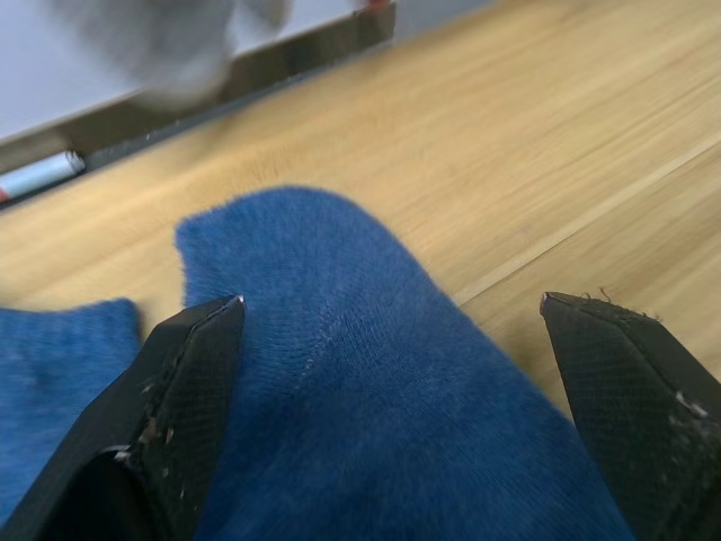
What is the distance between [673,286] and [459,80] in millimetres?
120

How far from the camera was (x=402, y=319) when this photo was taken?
109 millimetres

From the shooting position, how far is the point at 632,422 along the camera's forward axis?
71 mm

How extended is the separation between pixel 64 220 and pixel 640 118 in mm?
229

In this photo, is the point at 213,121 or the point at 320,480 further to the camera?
the point at 213,121

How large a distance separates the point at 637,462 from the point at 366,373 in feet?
0.177

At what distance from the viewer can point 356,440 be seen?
0.310 ft

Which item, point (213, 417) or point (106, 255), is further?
point (106, 255)

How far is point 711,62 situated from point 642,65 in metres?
0.032

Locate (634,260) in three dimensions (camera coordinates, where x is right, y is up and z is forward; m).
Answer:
(0.095, 0.002, 0.150)

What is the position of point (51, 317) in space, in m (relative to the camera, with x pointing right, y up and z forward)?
(-0.084, -0.014, 0.120)

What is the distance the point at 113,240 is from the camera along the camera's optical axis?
0.482 ft

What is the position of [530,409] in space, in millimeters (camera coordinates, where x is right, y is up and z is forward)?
(37, -31, 95)

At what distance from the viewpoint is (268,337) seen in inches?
4.13

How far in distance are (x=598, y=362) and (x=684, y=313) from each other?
0.086 meters

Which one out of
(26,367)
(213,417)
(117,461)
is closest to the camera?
(117,461)

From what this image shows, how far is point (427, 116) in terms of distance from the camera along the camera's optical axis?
7.27 inches

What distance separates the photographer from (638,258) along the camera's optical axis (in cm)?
15.0

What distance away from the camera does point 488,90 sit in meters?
0.194

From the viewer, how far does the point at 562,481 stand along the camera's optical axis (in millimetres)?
96

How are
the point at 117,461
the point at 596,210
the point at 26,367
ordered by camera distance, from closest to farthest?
the point at 117,461, the point at 26,367, the point at 596,210

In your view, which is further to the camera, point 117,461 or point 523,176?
point 523,176

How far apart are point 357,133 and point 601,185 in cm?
9.6
